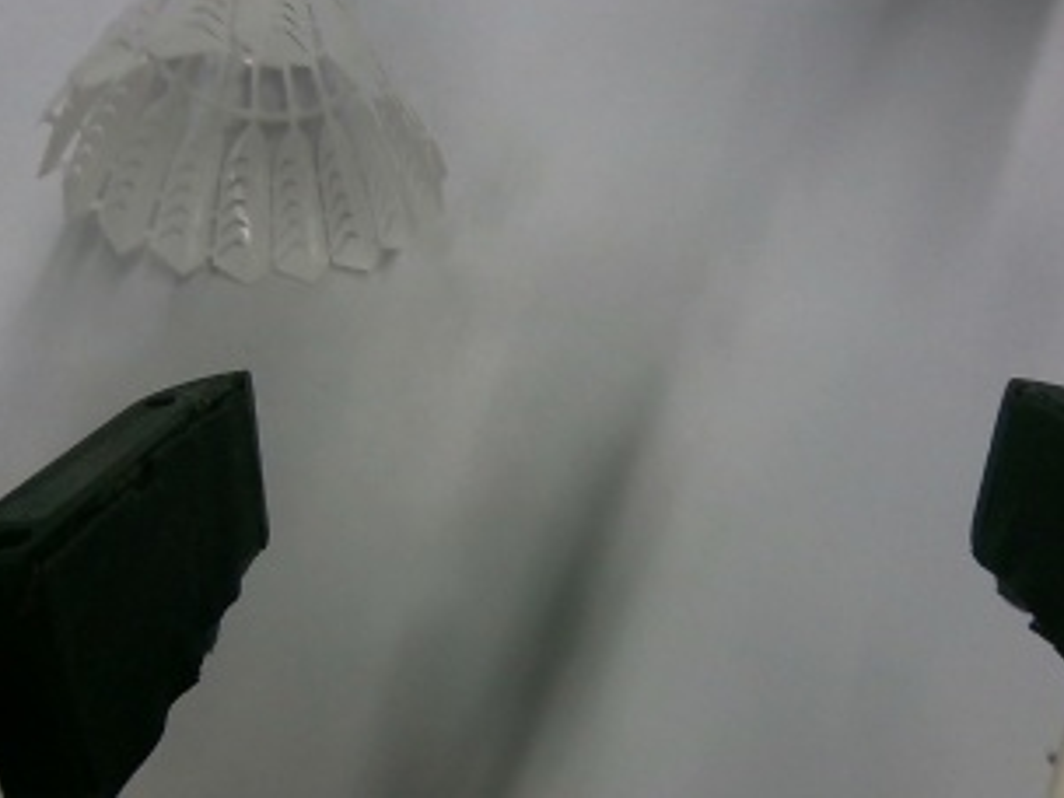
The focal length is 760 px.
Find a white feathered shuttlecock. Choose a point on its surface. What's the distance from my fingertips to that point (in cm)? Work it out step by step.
Where the fingertips would meet: at (614, 429), depth ≈ 11.4 cm
White feathered shuttlecock: at (246, 155), depth ≈ 16.1 cm
Ahead = object depth - fingertip depth = 16.1 - 11.4 = 4.7 cm
Right of the fingertips ≈ -7.4 cm
Down from the fingertips ≈ -5.5 cm
Total distance = √(ahead² + right² + down²) = √(4.7² + (-7.4)² + (-5.5)²) = 10.3 cm
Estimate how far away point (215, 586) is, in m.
0.084
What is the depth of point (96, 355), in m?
0.154
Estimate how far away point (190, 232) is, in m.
0.158
